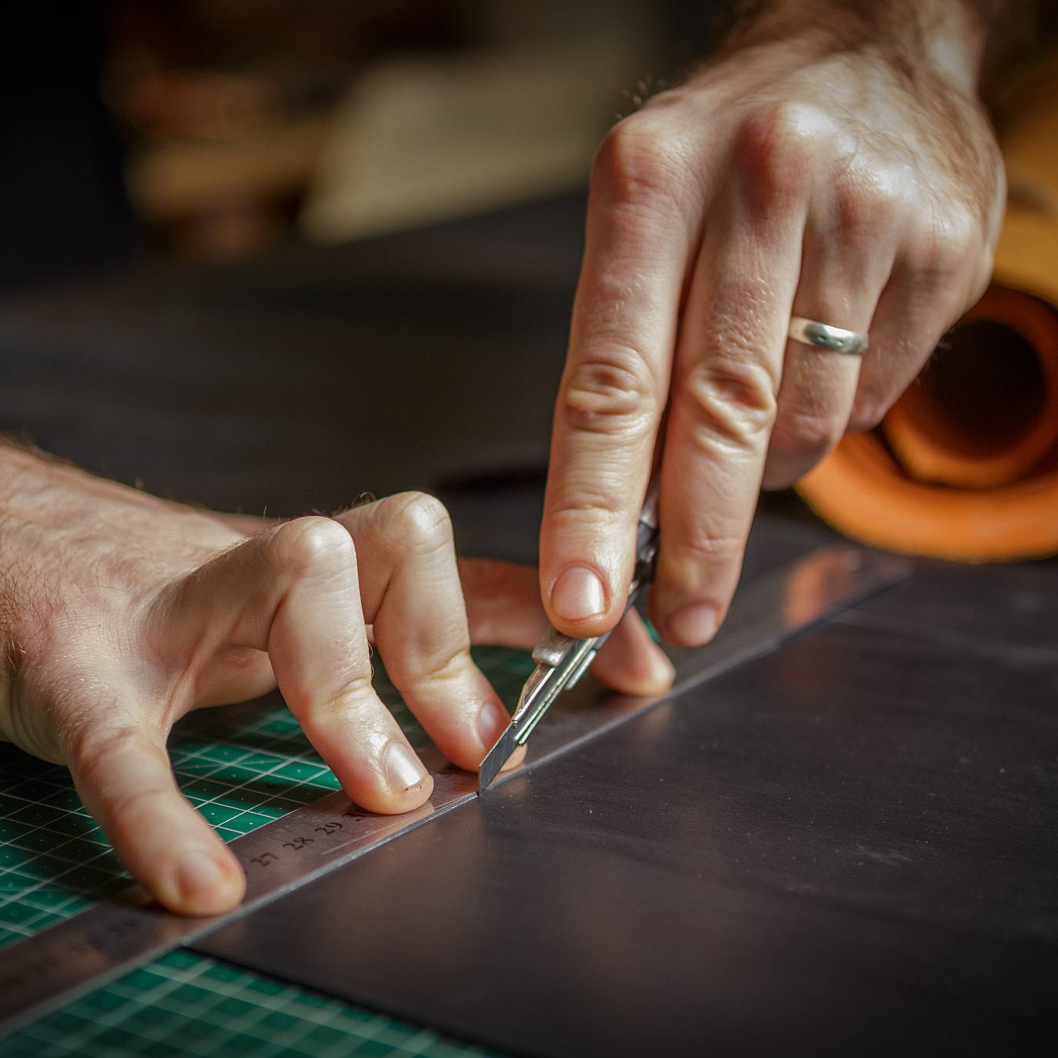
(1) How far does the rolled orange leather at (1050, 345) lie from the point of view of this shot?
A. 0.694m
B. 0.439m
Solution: B
